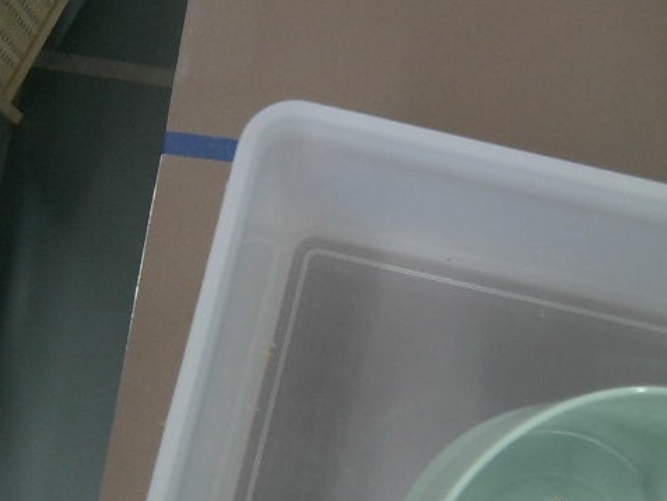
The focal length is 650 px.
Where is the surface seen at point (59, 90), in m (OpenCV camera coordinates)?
(-0.484, -0.282, 1.172)

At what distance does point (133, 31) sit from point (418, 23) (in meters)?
1.036

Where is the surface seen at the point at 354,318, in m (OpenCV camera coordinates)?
(0.009, 0.028, 0.263)

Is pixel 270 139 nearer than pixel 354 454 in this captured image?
Yes

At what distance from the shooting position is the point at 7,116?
3.730 feet

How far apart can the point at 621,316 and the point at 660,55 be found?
0.120 metres

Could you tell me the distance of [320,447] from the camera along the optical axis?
25.2 centimetres

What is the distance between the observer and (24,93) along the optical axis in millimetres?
1168

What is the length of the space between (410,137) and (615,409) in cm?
10.3

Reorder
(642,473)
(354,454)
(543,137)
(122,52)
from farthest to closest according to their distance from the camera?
(122,52)
(543,137)
(354,454)
(642,473)

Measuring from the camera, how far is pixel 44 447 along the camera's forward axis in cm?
102.7

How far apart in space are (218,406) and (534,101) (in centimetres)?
18.8

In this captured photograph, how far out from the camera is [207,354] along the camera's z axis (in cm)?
16.1

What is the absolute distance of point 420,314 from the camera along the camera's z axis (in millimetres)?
263

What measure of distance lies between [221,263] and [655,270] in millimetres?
154

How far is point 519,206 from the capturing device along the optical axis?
193mm

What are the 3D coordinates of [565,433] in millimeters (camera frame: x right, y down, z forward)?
(82, 64, 225)

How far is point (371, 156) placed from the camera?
181 mm

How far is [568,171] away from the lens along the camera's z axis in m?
0.169

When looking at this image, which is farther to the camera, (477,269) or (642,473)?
(477,269)

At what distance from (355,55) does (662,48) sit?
136mm

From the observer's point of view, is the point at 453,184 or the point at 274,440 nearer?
the point at 453,184

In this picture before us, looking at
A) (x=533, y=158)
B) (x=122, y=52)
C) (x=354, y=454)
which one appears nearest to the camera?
(x=533, y=158)
